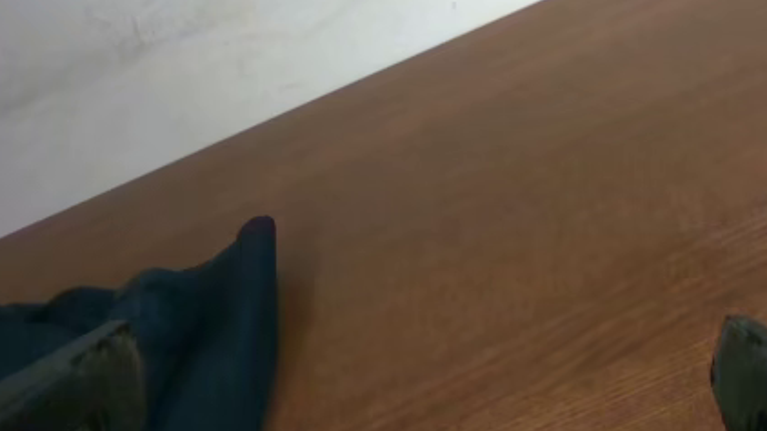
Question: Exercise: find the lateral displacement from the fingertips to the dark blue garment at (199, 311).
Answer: 13.6 cm left

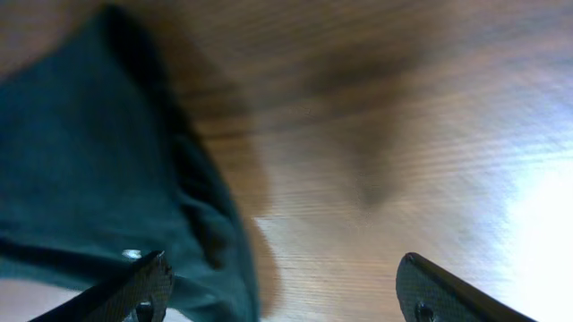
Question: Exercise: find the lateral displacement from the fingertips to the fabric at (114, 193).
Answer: 9.7 cm left

